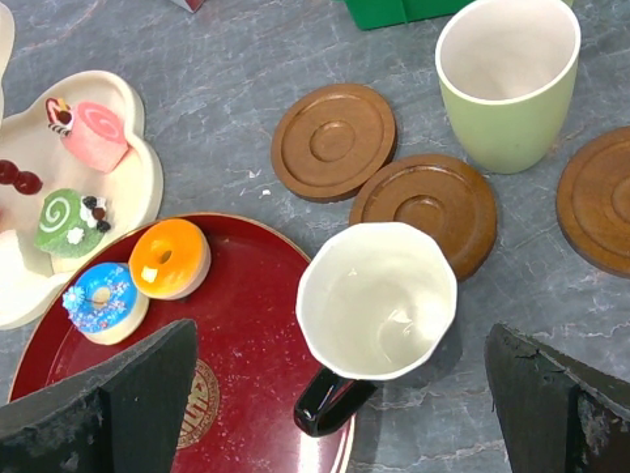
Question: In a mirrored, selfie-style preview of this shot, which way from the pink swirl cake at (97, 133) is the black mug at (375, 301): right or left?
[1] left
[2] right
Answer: [1]

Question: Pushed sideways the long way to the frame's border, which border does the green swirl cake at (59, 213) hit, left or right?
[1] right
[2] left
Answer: [1]

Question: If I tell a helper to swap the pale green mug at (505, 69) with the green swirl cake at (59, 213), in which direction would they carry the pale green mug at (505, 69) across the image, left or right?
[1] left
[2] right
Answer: [1]

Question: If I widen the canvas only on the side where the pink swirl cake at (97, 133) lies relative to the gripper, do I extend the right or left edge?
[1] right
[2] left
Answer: [2]

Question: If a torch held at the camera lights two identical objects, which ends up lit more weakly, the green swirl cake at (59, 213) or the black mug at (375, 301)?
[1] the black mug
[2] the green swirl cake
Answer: [2]

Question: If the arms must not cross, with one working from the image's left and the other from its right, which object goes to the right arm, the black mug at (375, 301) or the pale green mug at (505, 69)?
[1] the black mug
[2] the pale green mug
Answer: [2]

